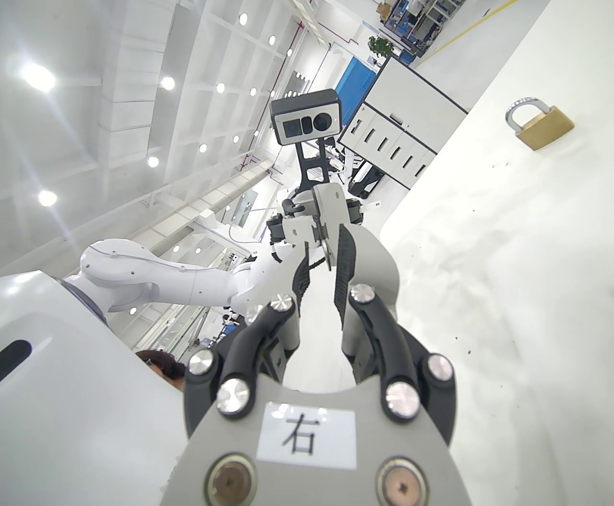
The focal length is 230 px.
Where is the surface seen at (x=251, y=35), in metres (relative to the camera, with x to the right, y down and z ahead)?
(-1.193, -3.984, 4.266)

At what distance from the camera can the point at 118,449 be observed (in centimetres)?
23.3

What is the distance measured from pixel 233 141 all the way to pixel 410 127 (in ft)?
16.080

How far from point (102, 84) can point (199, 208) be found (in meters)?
3.083

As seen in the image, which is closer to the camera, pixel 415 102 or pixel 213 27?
pixel 415 102

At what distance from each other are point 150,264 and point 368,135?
2008mm

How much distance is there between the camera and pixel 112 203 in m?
3.524

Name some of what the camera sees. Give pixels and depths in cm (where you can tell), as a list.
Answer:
- padlock [546, 127]: 22.6 cm
- key [327, 253]

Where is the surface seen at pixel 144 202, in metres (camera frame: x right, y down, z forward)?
(-3.127, -0.665, 4.111)

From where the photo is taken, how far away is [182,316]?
5000 mm

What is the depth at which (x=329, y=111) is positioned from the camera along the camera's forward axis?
213 millimetres

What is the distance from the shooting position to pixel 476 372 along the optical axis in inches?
7.75

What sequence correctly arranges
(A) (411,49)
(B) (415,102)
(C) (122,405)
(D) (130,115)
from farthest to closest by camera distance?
1. (A) (411,49)
2. (D) (130,115)
3. (B) (415,102)
4. (C) (122,405)

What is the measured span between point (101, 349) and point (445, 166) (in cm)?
65.3

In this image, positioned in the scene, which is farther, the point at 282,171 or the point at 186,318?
the point at 282,171

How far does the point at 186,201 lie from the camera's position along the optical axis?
5.199m

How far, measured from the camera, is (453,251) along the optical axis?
1.003ft

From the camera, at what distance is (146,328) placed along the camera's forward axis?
15.738 feet
